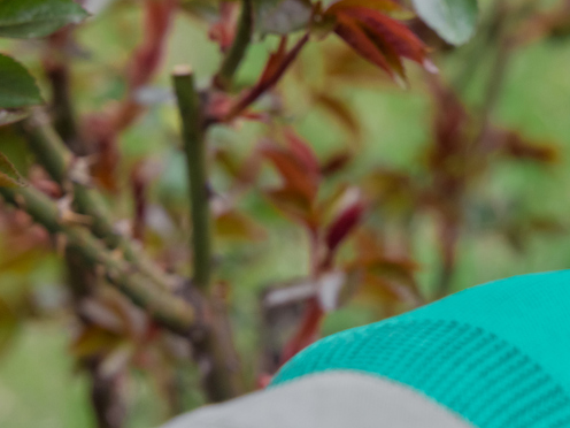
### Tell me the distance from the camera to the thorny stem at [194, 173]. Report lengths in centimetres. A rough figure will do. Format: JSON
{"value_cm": 48}

